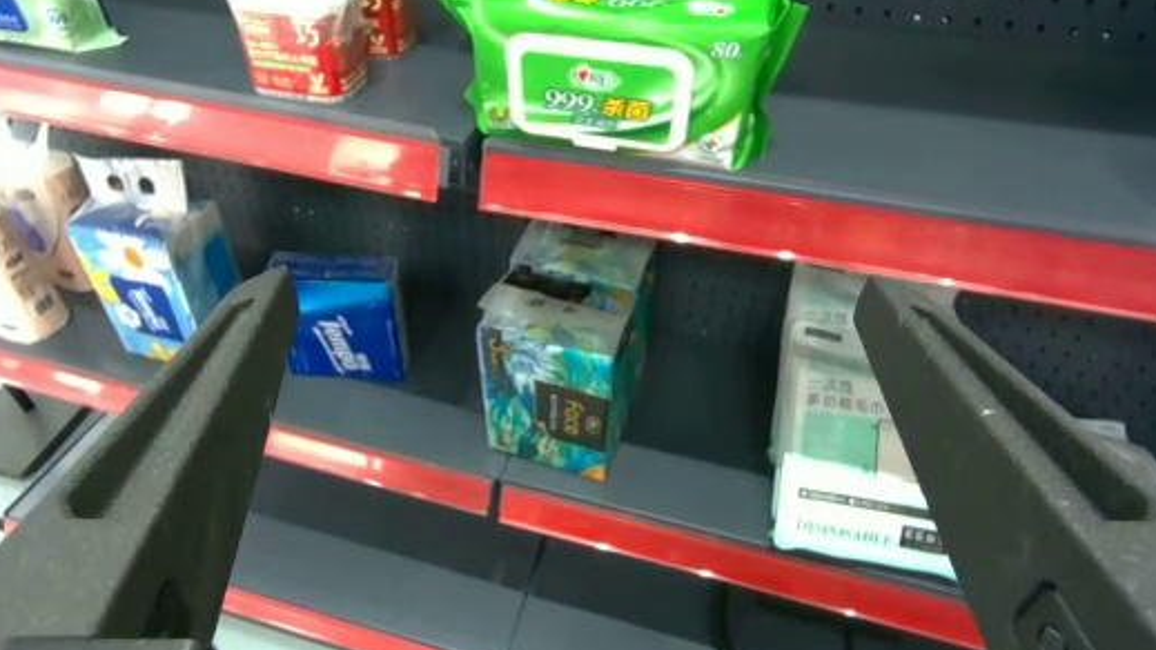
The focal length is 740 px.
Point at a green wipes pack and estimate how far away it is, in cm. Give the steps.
Position in the image: (622, 61)
Edges: (474, 58), (778, 76)
Apparent size = √((778 − 474)² + (76 − 58)²) = 305 px
Real size ≈ 18.4 cm
Depth = focal length × real size ÷ apparent size = 740 × 18.4 ÷ 305 = 44.6 cm
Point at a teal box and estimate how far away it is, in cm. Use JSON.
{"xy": [571, 355], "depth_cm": 63.8}
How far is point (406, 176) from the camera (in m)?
0.503
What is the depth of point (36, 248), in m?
0.836
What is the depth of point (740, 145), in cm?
46.0
